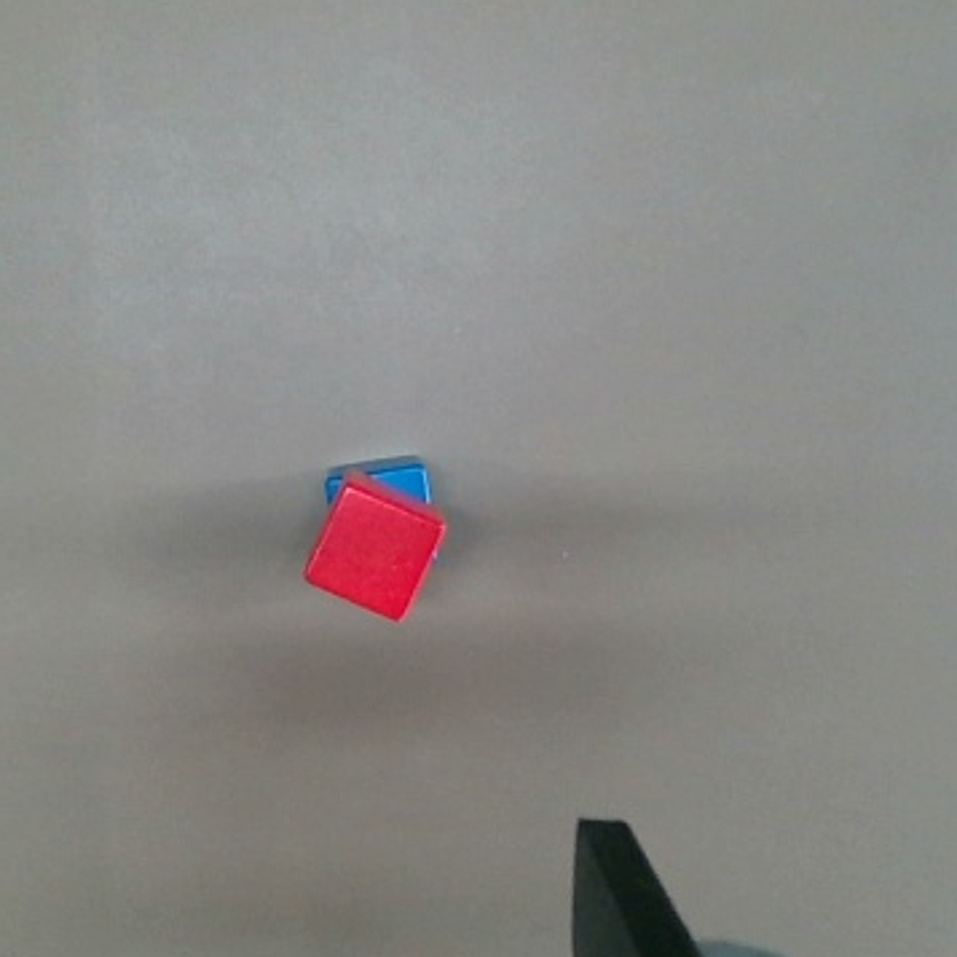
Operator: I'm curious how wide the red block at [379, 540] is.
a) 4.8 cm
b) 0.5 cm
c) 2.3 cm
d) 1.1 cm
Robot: a) 4.8 cm
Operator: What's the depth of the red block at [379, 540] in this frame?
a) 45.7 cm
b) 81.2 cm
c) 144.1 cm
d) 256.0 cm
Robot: a) 45.7 cm
